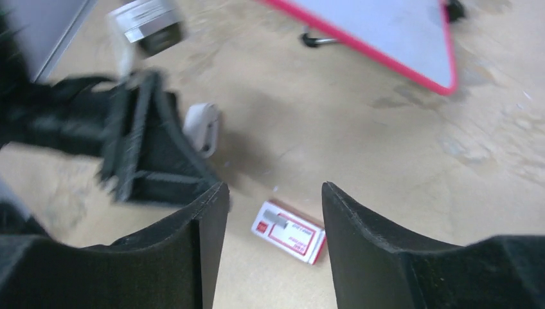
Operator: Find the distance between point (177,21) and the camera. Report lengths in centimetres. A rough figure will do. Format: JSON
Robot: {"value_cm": 22}
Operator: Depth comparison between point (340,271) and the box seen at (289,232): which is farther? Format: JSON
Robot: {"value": "box seen at (289,232)"}
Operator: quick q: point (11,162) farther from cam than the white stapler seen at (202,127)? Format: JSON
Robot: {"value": true}
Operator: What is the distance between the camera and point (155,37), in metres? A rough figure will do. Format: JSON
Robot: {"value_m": 0.22}
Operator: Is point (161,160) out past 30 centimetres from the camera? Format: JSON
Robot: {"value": false}
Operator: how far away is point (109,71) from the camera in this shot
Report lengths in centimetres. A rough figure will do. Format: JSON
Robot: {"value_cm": 45}
